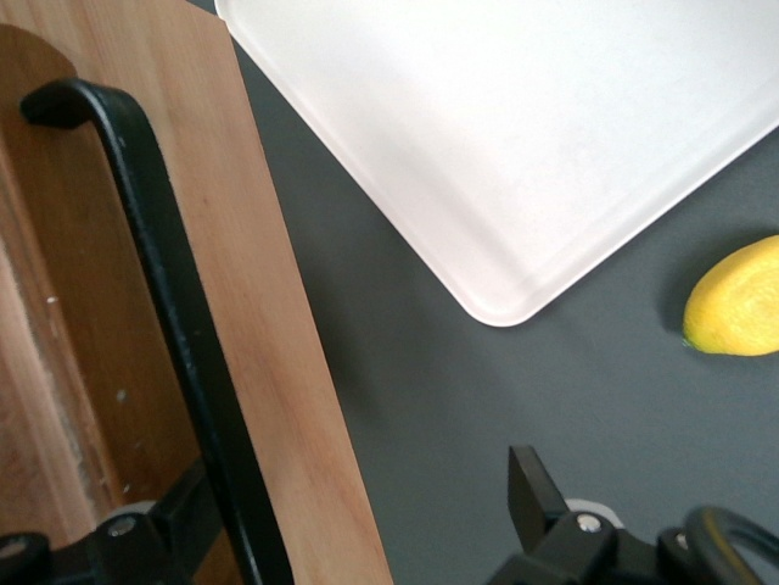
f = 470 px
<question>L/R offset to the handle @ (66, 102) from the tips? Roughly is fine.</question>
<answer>Left: 7 cm</answer>
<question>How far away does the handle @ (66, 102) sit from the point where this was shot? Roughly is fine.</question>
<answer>~11 cm</answer>
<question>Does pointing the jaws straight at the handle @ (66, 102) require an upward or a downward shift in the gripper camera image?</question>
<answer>Up</answer>
